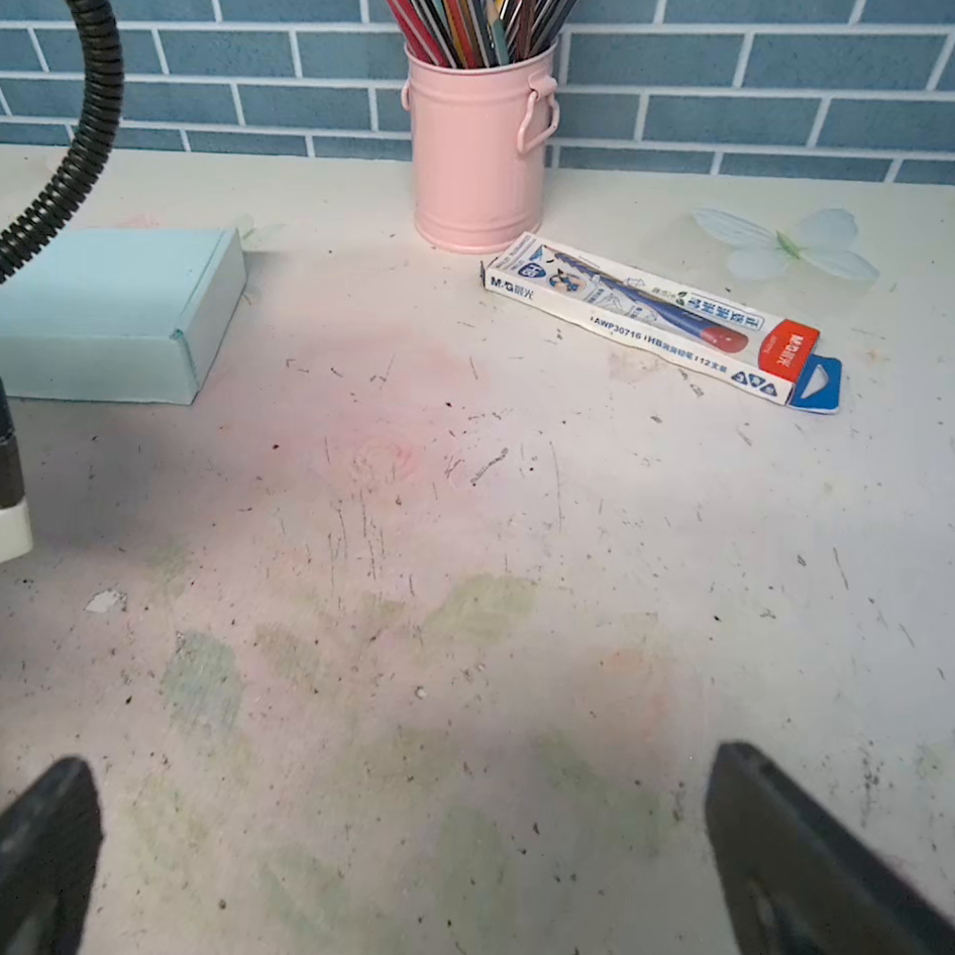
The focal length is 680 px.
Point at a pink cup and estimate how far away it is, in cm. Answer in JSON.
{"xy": [482, 111], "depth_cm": 40.8}
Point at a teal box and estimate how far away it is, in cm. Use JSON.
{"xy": [111, 313], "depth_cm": 38.2}
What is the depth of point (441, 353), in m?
0.40
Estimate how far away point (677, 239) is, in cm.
46.6
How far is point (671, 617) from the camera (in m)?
0.28
